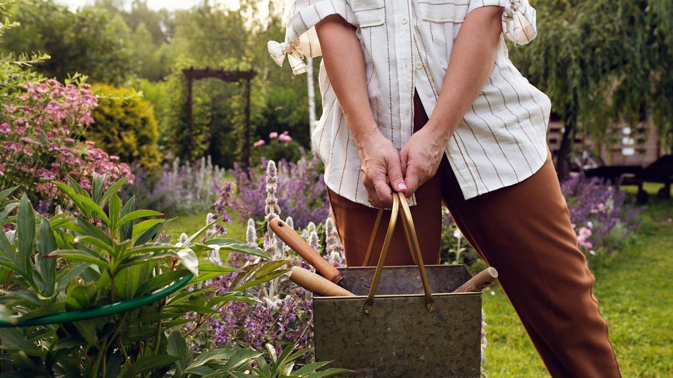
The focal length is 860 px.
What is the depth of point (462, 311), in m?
1.409
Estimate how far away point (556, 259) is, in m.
1.554
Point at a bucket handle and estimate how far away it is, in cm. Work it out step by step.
Location: (386, 245)
Edges: (370, 311), (397, 192)
Size in the image = √((397 - 370)² + (311 - 192)²) = 122 px
True size ≈ 19.8 cm
Distance from the camera = focal length · true size / size in the image = 860 · 19.8 / 122 = 139.6 cm
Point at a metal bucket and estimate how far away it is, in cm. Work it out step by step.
Location: (400, 318)
Edges: (314, 318), (480, 318)
Size in the image = 480 - 314 = 166 px
True size ≈ 27.1 cm
Distance from the camera = focal length · true size / size in the image = 860 · 27.1 / 166 = 140.4 cm
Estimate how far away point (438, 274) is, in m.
1.532
